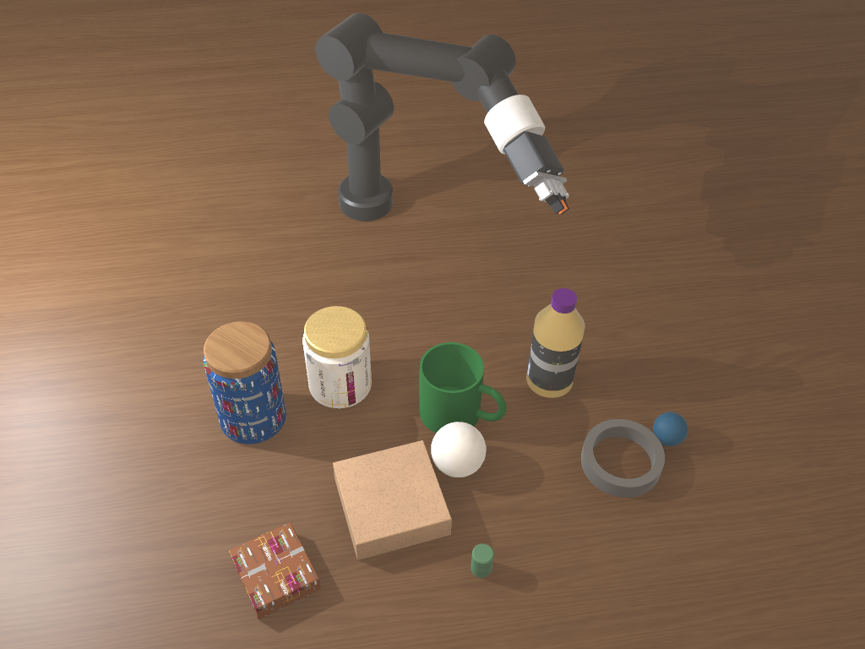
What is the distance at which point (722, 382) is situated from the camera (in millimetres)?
1239

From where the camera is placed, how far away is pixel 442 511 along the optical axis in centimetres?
106.1

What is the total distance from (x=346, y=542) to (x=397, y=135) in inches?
29.98

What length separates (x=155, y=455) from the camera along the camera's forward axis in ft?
3.768

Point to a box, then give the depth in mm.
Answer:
(274, 570), 1022 mm

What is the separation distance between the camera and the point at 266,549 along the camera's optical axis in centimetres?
103.9

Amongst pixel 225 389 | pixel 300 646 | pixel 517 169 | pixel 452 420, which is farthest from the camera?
pixel 517 169

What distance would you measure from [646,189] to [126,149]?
858 mm

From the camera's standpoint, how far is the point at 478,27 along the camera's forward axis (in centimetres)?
180.2

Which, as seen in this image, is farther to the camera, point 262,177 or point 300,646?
point 262,177

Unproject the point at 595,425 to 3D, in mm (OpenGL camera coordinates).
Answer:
(205, -126, -1160)

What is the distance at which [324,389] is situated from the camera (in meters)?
1.168

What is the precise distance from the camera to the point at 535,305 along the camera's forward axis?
4.346 feet

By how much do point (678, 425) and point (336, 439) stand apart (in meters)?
0.426

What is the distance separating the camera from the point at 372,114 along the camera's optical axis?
4.261ft

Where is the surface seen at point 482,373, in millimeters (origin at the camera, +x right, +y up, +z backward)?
(61, -60, -1126)

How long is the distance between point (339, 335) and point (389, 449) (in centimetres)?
15.1

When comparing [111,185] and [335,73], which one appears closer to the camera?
[335,73]
